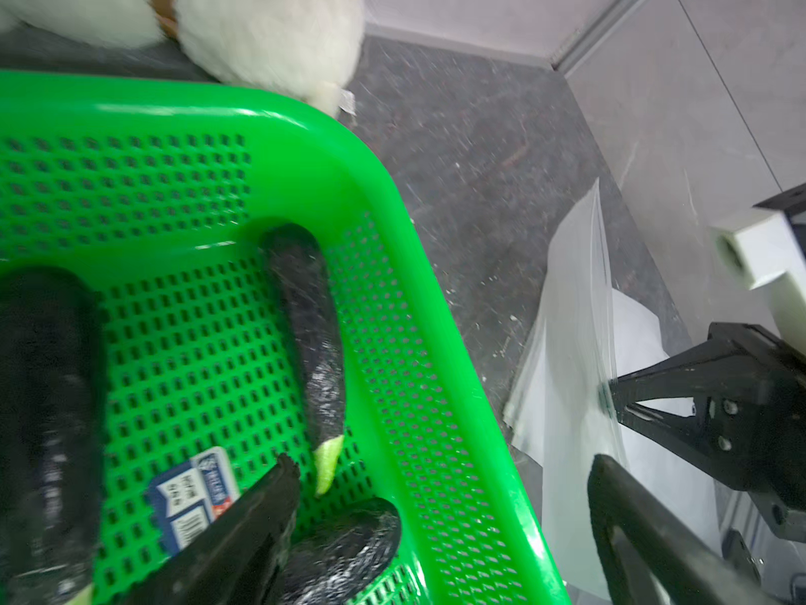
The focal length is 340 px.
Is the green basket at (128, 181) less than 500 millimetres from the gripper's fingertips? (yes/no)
yes
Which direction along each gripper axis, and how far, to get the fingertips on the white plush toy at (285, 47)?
left 109 millimetres / up 122 millimetres / forward 216 millimetres
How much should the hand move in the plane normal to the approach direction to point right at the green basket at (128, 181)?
left 160 millimetres / up 56 millimetres
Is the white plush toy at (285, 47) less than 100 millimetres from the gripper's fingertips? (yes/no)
no
